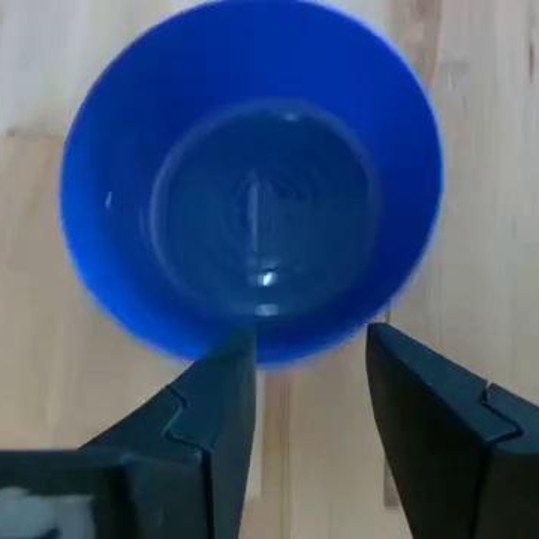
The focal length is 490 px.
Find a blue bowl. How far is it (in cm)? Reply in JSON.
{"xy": [237, 53], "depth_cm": 17.5}
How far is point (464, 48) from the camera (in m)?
0.193
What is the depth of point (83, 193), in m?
0.164
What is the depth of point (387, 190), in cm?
17.9
